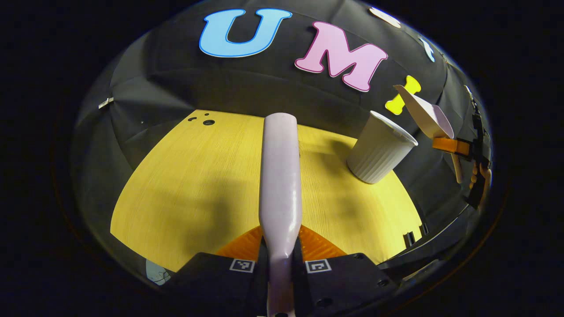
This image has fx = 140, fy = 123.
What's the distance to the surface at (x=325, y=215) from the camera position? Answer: Somewhere near 330 mm.
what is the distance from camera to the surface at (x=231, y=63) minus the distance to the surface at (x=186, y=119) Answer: About -127 mm.
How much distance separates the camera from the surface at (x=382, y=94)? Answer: It's roughly 472 mm from the lens.
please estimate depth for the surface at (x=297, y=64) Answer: 418 mm.
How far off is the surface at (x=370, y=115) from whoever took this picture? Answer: 395 mm.
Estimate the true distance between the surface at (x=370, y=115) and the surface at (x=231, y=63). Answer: Estimated: 565 mm.
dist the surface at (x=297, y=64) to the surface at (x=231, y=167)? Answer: About 484 mm.
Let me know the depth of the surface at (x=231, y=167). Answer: About 386 mm from the camera.
